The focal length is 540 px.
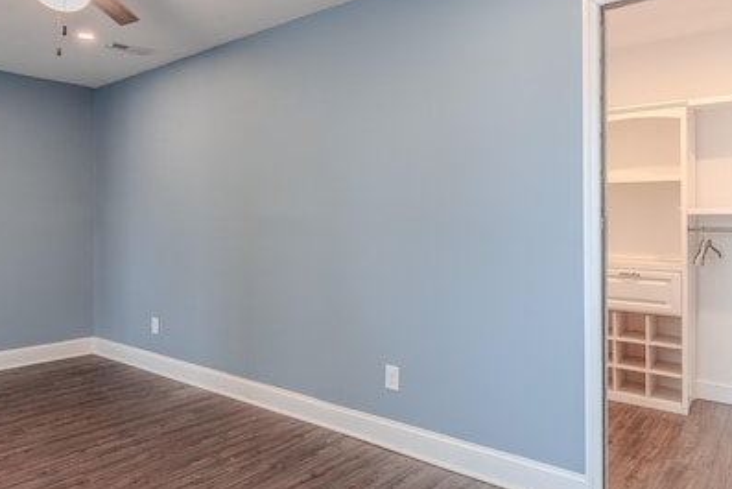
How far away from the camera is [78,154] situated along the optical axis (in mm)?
4916

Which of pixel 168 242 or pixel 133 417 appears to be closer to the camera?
pixel 133 417

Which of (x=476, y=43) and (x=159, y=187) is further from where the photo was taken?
(x=159, y=187)

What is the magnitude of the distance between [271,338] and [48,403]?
1.65 m

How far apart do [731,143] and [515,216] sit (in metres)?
2.39

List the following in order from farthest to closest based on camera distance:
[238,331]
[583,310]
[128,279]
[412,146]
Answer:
[128,279], [238,331], [412,146], [583,310]

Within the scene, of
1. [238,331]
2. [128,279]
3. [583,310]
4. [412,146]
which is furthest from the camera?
[128,279]

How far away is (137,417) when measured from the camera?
3462mm

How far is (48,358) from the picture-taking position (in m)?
4.71

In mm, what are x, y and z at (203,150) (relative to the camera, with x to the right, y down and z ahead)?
(-1278, -739, 4097)

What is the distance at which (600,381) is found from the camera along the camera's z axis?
8.30 feet

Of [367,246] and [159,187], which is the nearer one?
[367,246]

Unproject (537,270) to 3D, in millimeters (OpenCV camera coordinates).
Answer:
(783, 113, 2663)

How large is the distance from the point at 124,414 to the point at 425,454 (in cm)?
198

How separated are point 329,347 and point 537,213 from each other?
151 centimetres

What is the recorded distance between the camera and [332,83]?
3.35 metres

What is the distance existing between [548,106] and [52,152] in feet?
14.2

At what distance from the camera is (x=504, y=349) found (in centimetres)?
277

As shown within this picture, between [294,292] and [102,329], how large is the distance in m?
2.55

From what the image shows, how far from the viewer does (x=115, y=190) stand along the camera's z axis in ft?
15.9

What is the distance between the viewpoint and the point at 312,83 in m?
3.45

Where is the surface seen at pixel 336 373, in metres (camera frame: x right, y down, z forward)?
(-0.20, 0.79, 3.39)

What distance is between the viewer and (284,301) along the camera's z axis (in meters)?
3.63
